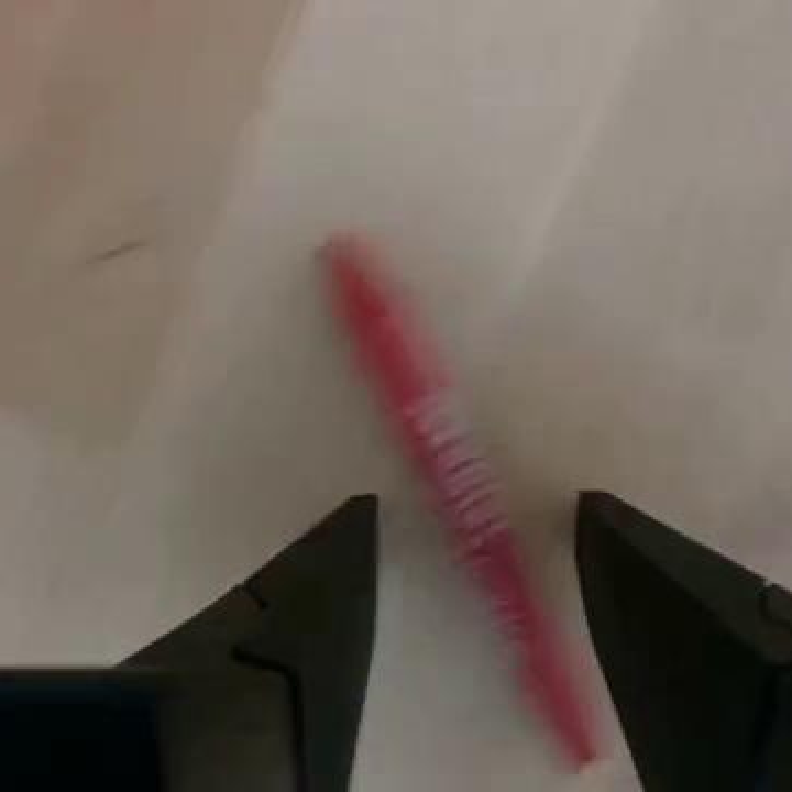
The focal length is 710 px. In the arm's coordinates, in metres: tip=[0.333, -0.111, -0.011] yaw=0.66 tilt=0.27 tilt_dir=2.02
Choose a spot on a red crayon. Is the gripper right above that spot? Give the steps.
Red crayon: pixel (399, 361)
Where the gripper would land: (474, 520)
Offset right in the image ≈ -0.012 m
Offset up in the image ≈ 0.025 m
Image right, in the arm's axes = (cos(yaw), sin(yaw)) = (cos(0.66), sin(0.66)) = (0.790, 0.613)
Image up, in the arm's axes = (-sin(yaw), cos(yaw)) = (-0.613, 0.790)
Move = offset right · image right + offset up · image up = -0.012 · (0.790, 0.613) + 0.025 · (-0.613, 0.790) = (-0.025, 0.012) m
Goal = tip + move = (0.333, -0.111) + (-0.025, 0.012) = (0.308, -0.099) m
Distance to move = √((-0.025)² + 0.012²) = 0.028 m
Lined up (within 0.02 m)? 0.028 ≥ 0.02, so no
